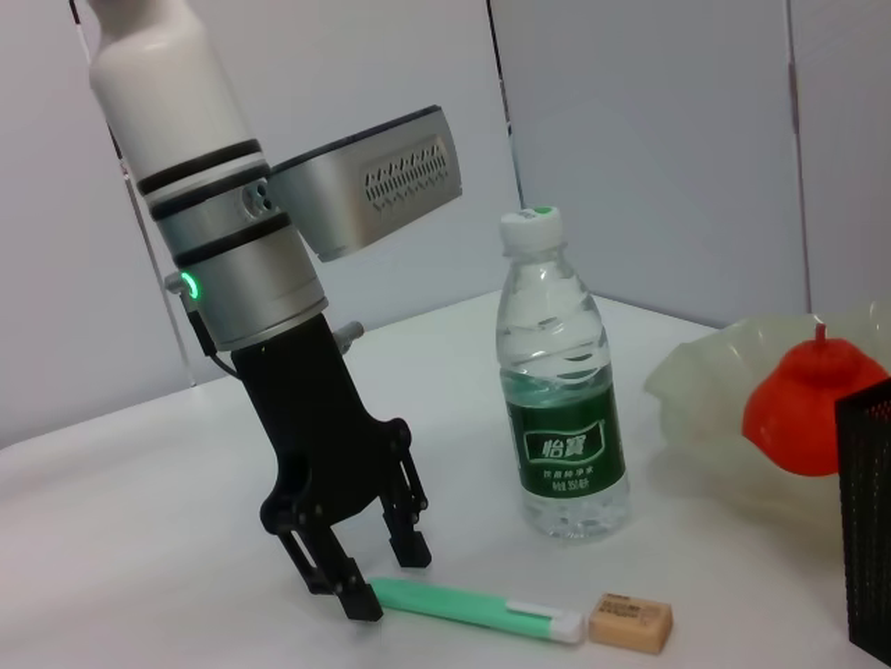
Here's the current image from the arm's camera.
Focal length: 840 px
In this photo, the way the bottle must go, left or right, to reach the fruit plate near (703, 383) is right.
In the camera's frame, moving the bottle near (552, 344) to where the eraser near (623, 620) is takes 2 cm right, 12 cm down and 5 cm back.
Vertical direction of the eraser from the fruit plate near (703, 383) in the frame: down
